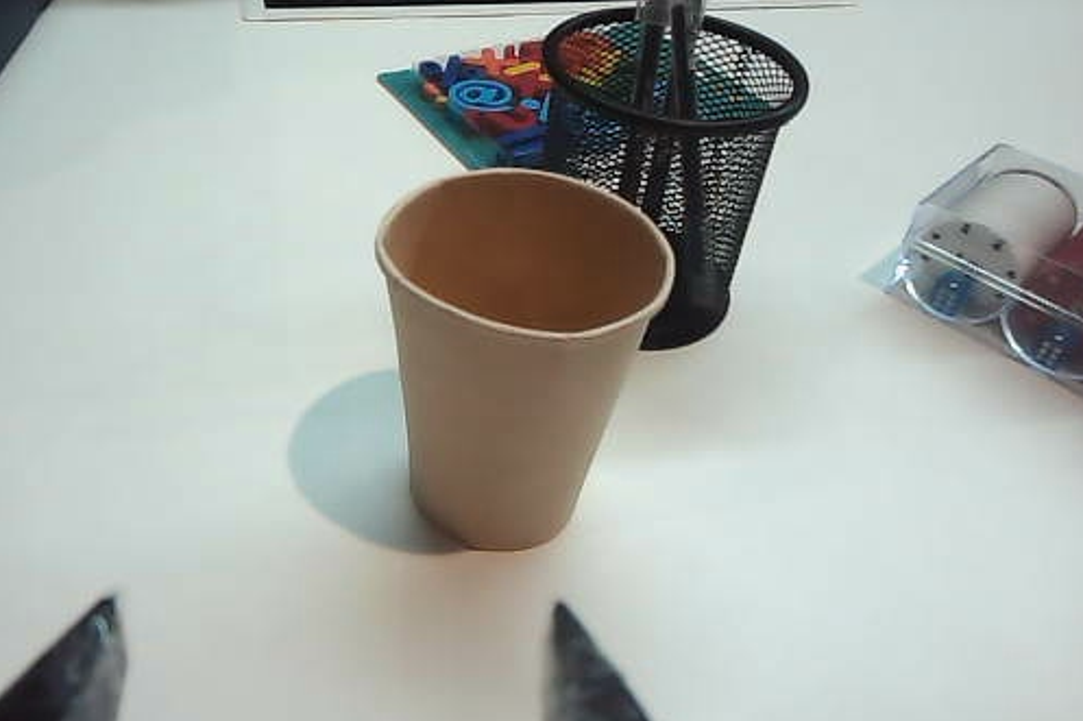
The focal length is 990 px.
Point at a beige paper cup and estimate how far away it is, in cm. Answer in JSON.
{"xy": [528, 279], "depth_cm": 29.9}
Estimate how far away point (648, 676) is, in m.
0.261
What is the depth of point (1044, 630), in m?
0.279
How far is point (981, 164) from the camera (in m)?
0.401
